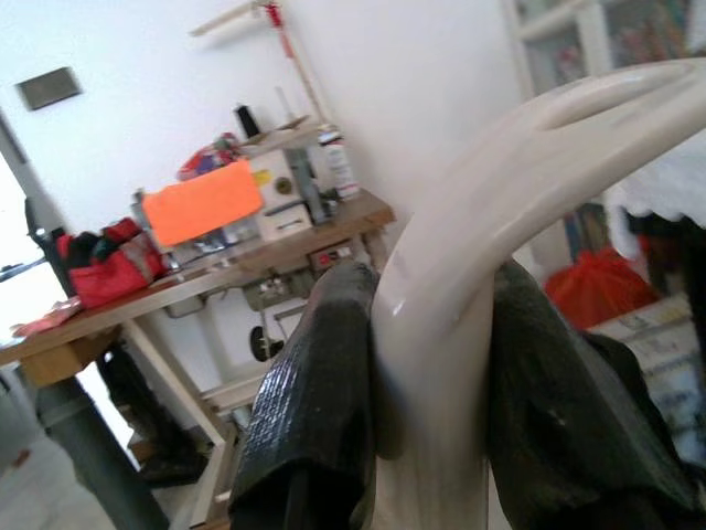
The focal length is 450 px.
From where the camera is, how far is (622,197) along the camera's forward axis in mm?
748

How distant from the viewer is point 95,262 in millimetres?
1031

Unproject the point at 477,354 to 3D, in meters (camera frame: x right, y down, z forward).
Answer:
(0.018, 0.014, 0.063)

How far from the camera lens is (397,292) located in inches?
2.42

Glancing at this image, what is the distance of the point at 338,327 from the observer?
65mm

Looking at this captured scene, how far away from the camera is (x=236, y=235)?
1212mm

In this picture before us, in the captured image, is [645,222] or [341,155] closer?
[645,222]

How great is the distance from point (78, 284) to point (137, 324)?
0.650 ft

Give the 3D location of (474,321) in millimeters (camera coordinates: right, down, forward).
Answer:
(17, 9, 62)

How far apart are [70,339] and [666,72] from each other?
1169 millimetres

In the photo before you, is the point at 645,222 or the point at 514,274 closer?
the point at 514,274

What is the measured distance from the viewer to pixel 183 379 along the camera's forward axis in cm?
130.2

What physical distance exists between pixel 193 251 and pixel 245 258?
26.6cm

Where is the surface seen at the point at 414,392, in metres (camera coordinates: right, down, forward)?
(0.009, 0.020, 0.065)

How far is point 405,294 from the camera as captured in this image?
2.38 inches

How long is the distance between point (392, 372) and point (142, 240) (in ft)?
3.97

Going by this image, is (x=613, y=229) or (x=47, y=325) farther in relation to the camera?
(x=47, y=325)

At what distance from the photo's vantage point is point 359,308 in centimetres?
6.9

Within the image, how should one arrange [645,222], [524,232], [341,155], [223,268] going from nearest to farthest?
[524,232] → [645,222] → [223,268] → [341,155]

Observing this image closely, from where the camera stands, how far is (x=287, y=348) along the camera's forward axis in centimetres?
6.6

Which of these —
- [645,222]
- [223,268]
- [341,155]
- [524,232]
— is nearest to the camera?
[524,232]
